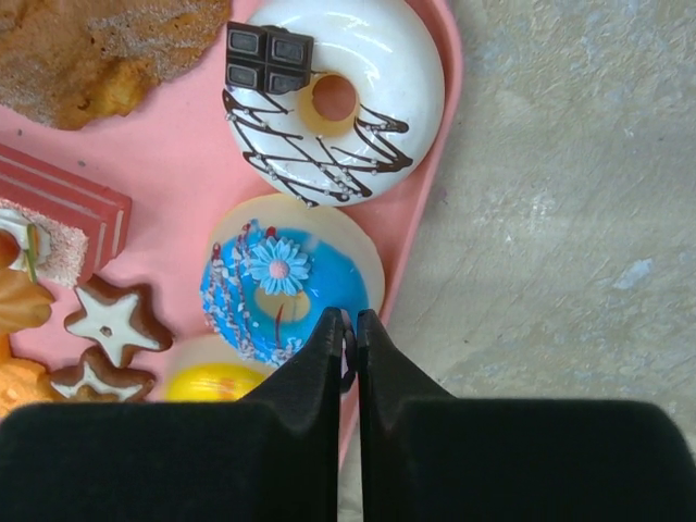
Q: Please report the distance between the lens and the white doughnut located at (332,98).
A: Around 152 mm.
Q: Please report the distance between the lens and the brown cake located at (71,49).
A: Around 145 mm.
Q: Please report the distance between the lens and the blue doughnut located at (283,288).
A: Around 155 mm.
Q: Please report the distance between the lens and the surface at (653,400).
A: Around 207 mm.
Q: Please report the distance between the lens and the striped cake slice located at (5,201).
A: Around 160 mm.
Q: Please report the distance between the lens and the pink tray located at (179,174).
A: Around 182 mm.
